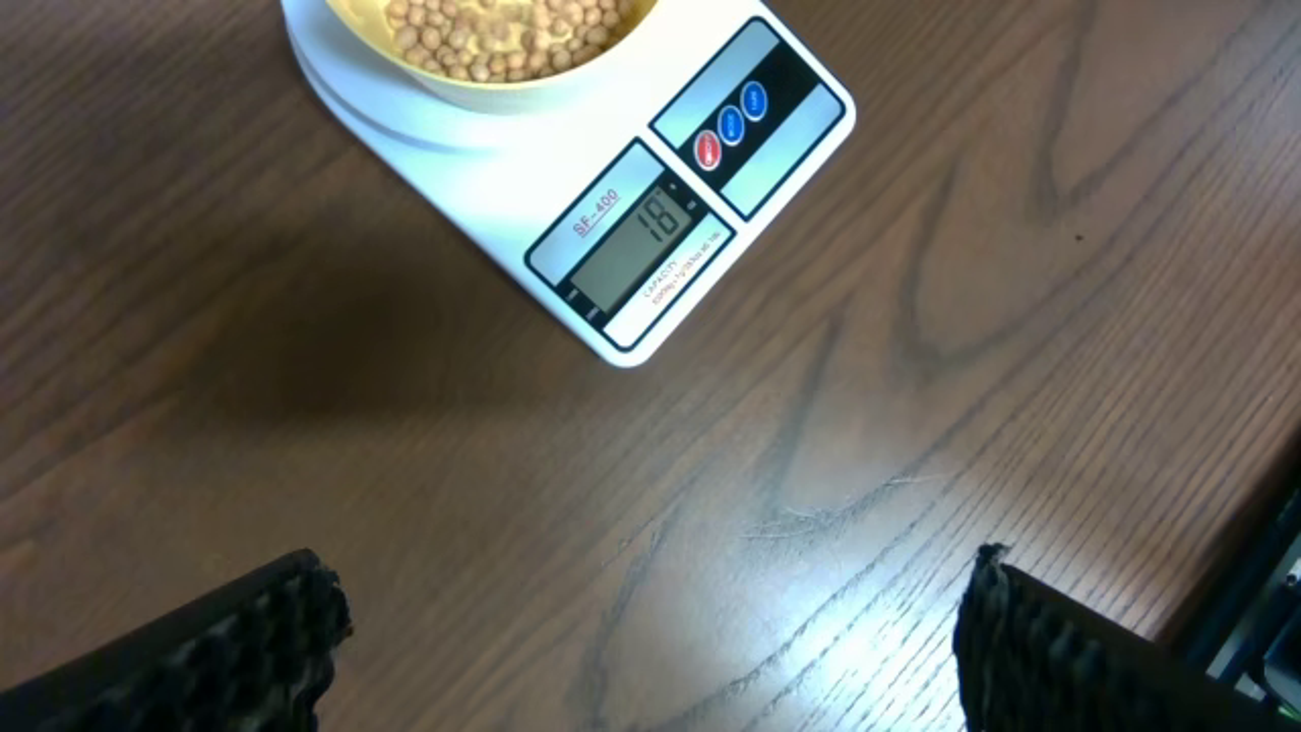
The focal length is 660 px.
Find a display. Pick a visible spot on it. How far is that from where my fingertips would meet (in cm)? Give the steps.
Where the fingertips would meet: at (649, 600), depth ≈ 9.5 cm
Display: at (612, 273), depth ≈ 25.9 cm
Ahead = object depth - fingertip depth = 25.9 - 9.5 = 16.4 cm
Right of the fingertips ≈ -1.6 cm
Down from the fingertips ≈ -7.0 cm
Distance = √(ahead² + right² + down²) = √(16.4² + (-1.6)² + (-7.0)²) = 17.9 cm
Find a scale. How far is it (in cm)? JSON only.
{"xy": [616, 192], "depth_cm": 26.0}
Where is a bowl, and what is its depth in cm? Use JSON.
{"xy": [517, 98], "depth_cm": 22.3}
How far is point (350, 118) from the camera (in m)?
0.252
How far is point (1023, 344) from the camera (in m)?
0.291
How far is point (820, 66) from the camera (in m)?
0.275
